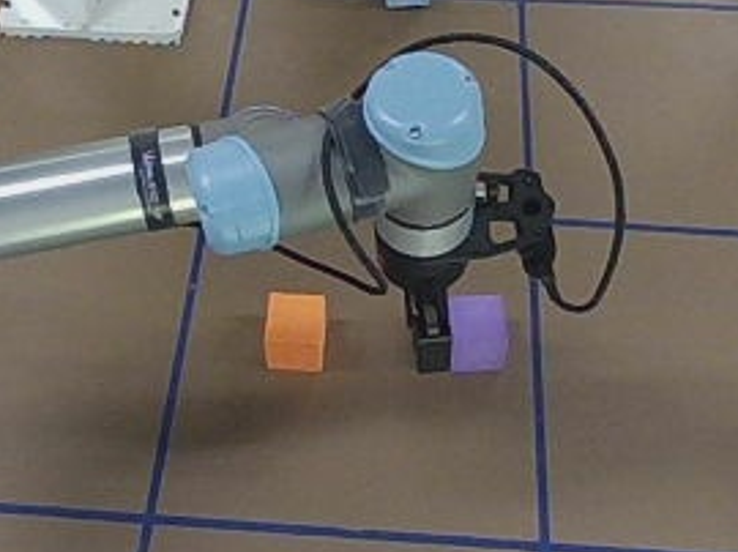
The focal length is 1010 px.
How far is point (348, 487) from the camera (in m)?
1.035
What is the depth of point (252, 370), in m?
1.115
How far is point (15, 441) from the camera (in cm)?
106.1
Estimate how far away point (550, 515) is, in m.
1.024
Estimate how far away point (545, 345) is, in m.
1.132
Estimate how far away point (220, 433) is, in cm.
107.2
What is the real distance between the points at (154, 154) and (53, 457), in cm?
45.5
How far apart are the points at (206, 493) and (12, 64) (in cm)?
67.9
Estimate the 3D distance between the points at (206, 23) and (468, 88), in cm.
86.8
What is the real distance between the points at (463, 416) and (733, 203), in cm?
45.6
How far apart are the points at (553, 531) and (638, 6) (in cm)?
79.3
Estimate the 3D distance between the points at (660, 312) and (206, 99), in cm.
63.7
